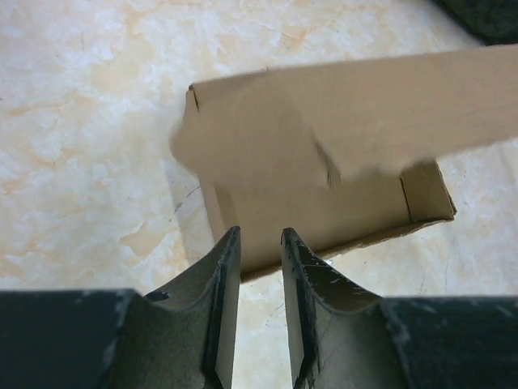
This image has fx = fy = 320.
jaw tip to the cardboard box at <366, 185> distance	10 inches
